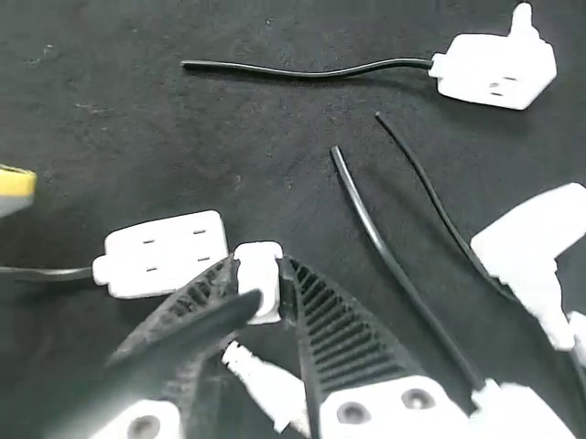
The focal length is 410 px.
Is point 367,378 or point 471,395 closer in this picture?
point 367,378

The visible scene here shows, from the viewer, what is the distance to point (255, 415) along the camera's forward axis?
0.179m

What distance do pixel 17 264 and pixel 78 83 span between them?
0.094m

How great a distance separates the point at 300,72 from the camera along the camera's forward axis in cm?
22.1

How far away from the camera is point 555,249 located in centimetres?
17.6

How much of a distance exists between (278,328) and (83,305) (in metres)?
0.088

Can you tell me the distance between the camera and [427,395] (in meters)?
0.078

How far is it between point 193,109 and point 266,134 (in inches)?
1.57

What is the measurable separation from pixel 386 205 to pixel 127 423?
160 millimetres

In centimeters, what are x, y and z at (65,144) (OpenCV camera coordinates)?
(-10.9, -3.4, 20.5)

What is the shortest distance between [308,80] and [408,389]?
0.177 metres

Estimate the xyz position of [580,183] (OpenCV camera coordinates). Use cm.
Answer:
(15.1, -1.6, 21.5)

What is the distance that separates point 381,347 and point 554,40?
0.772 feet

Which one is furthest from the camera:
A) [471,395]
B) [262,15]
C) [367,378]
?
[262,15]

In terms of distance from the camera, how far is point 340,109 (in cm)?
21.8

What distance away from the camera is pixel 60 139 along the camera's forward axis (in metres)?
0.205

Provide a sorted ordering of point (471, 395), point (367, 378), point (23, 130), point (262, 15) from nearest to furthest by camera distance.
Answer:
point (367, 378), point (471, 395), point (23, 130), point (262, 15)

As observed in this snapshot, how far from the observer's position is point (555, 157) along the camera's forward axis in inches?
8.59

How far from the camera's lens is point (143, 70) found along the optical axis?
218mm

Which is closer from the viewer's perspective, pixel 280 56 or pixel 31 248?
pixel 31 248

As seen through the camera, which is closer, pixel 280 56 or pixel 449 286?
pixel 449 286

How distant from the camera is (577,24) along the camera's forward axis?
0.791 feet

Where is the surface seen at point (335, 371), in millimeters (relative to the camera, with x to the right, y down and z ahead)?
(10, 32, 85)
